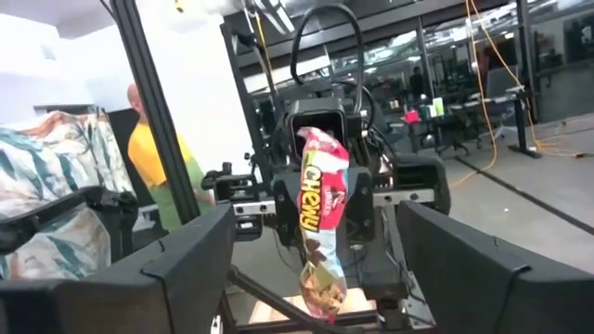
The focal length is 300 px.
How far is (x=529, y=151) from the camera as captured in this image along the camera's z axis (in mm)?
3883

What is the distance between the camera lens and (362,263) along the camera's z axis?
585mm

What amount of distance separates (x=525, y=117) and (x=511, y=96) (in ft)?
1.39

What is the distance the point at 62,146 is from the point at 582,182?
463.6 centimetres

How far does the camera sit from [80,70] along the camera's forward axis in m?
2.99

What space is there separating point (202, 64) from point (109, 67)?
1242 millimetres

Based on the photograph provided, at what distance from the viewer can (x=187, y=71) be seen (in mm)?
2422

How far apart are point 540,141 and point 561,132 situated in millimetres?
410

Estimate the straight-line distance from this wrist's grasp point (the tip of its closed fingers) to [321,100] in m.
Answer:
0.17

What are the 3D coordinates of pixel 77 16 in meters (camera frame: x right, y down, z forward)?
(-2.043, -1.385, 2.800)

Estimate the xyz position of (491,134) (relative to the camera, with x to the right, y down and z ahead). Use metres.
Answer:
(3.018, -0.445, 4.604)

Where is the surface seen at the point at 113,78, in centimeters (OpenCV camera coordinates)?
(-180.7, -85.1, 297.9)

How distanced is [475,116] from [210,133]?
396.7 cm

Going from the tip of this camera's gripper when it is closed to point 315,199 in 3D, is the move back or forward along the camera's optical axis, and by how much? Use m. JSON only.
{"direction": "forward", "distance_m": 0.041}

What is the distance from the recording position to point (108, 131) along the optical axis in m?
2.91

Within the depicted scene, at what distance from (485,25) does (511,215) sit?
3040 millimetres

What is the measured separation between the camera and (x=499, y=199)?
292.6 cm

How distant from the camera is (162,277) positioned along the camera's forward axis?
0.193 ft

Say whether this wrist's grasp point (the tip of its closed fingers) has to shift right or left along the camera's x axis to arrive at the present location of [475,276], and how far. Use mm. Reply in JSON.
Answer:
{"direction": "right", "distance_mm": 31}

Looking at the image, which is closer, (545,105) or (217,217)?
(217,217)

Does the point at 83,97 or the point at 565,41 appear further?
the point at 565,41

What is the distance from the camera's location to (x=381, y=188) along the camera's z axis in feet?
0.79

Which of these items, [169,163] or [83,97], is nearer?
[169,163]

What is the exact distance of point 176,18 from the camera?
7.437 ft

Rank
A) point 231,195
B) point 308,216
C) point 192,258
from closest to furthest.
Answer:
point 192,258 → point 308,216 → point 231,195

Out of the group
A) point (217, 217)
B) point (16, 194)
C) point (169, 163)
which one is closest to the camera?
point (217, 217)

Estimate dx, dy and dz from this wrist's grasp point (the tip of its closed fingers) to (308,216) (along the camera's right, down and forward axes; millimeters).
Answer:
(-4, 8, 45)
